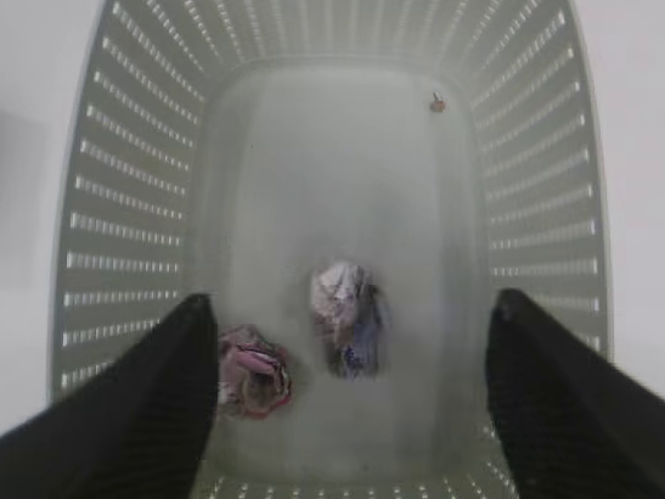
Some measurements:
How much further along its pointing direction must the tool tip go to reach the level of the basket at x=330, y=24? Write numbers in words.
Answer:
Fifteen centimetres
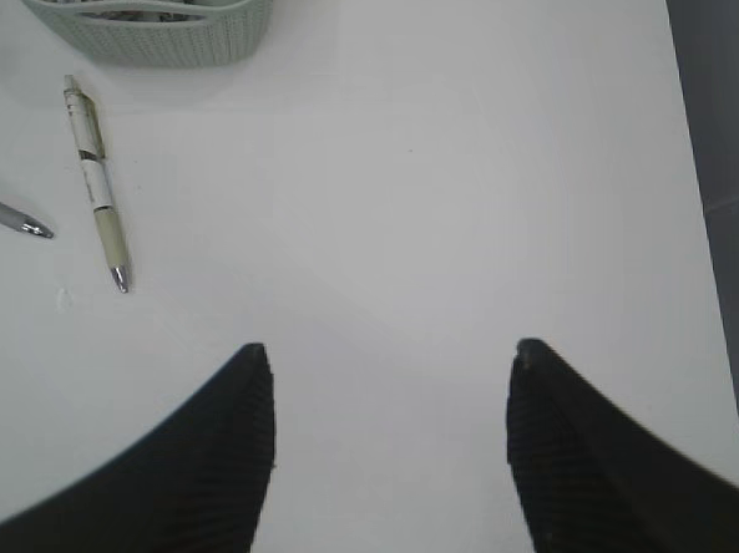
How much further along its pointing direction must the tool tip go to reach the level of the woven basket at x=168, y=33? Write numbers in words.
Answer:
Twenty-eight centimetres
